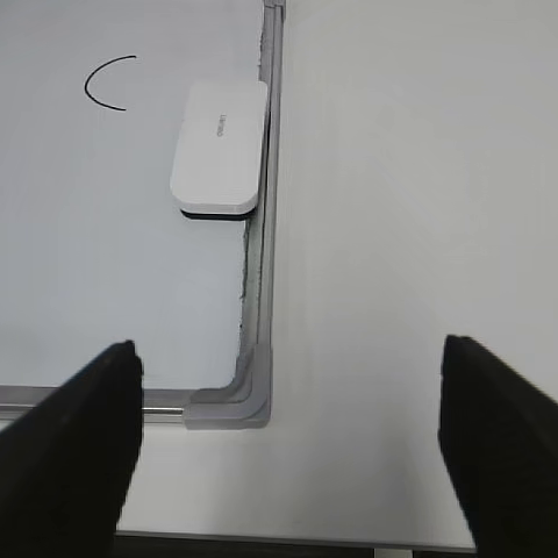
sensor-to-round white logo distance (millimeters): not in view
